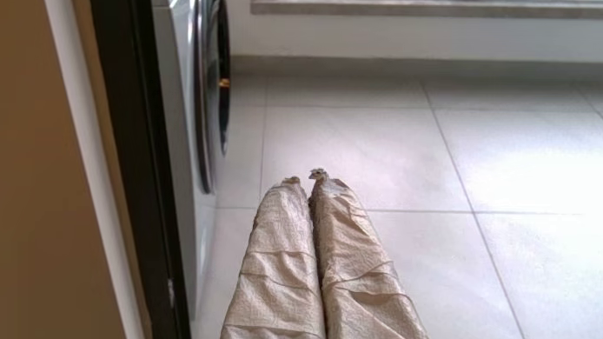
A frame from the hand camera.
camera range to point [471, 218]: 5.5 feet.
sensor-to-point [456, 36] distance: 8.1 feet.
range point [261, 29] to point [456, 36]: 2.7 feet.
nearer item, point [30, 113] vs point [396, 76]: Point [30, 113].
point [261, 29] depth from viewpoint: 8.0 feet.
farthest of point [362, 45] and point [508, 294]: Point [362, 45].
